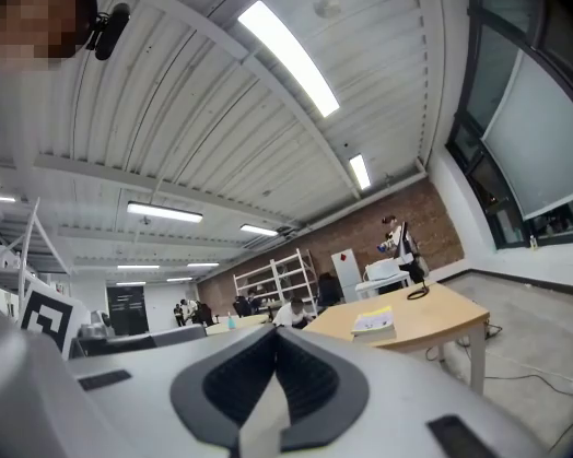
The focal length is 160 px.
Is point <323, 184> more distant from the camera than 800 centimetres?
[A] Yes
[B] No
B
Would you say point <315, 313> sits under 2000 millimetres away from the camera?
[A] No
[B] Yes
A
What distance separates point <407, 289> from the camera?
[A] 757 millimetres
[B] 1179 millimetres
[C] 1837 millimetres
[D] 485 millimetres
B
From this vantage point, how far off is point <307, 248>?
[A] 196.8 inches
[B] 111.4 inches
A
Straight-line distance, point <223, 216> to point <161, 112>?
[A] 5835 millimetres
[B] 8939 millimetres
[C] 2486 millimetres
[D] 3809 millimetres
C
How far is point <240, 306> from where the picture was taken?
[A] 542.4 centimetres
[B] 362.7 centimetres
B
